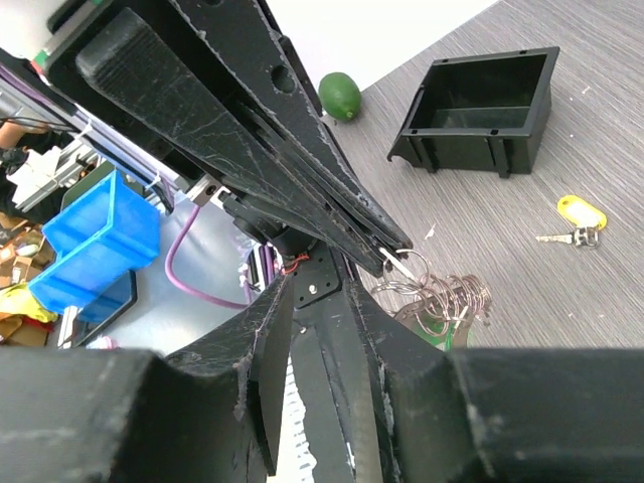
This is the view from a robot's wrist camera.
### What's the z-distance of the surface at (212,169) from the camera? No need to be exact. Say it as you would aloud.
sixteen centimetres

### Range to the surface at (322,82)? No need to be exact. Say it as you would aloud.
sixty-two centimetres

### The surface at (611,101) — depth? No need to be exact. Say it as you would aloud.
forty-three centimetres

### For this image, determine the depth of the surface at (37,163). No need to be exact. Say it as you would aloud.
one hundred fifteen centimetres

